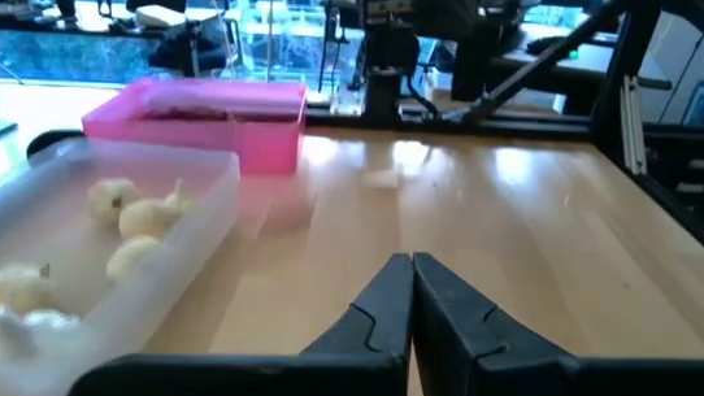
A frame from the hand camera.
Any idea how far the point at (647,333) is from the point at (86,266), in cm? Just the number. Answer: 47.0
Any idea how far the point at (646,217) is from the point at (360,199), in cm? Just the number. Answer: 33.8
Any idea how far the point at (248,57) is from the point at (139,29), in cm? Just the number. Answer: 151.5
